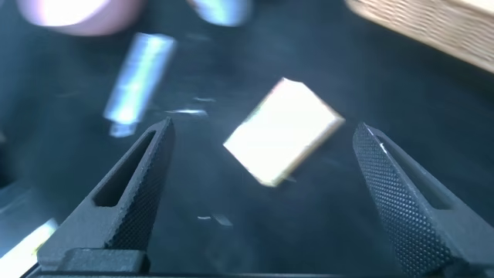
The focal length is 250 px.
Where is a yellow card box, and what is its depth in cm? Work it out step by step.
Pixel: (292, 120)
Opposite edges: (258, 107), (306, 155)
Apparent span = sqrt((306 - 258)**2 + (155 - 107)**2) = 68 px
True span ~ 7.3 cm
Depth = focal length * true span / apparent span = 250 * 7.3 / 68 = 26.8 cm
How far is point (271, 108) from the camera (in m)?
0.27
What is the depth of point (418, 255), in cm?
7.8
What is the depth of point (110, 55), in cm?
39.2
